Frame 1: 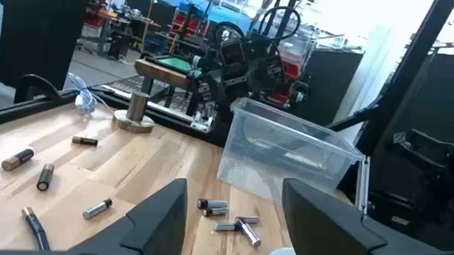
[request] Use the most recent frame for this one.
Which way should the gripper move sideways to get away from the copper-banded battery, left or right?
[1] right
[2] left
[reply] 1
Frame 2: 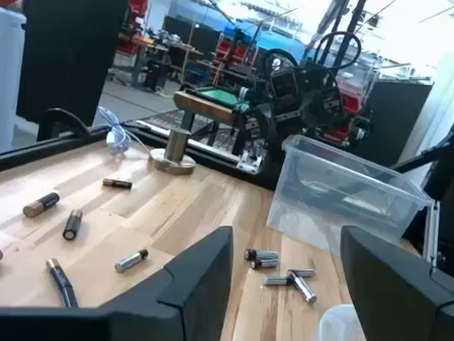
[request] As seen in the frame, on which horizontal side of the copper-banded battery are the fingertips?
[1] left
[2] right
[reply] 2
